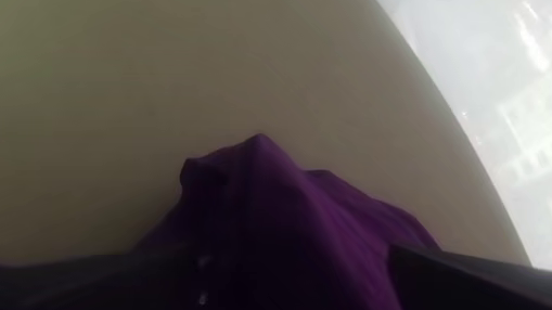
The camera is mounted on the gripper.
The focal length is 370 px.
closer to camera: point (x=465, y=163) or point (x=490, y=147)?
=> Point (x=465, y=163).
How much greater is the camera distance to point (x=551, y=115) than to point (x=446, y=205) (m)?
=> 0.138 metres.
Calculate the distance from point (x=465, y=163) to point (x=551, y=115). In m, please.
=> 0.263 metres.
